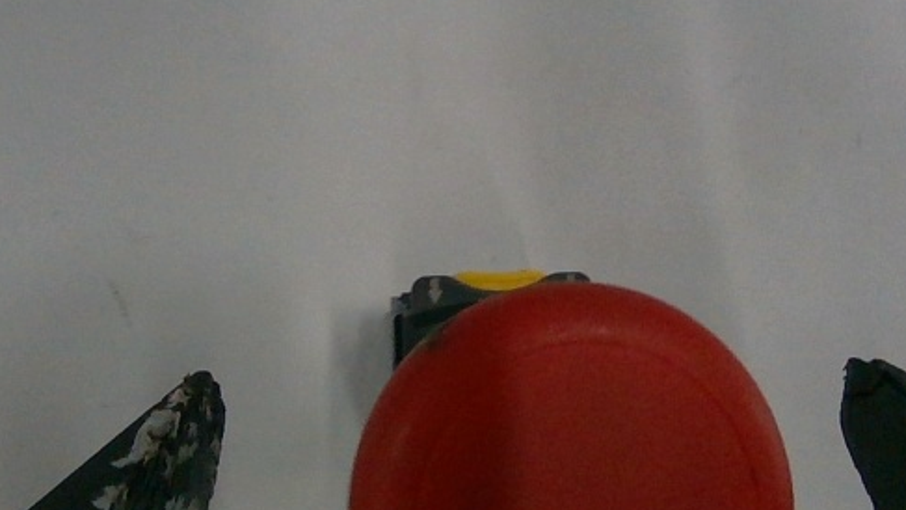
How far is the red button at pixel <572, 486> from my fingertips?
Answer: 3.4 centimeters.
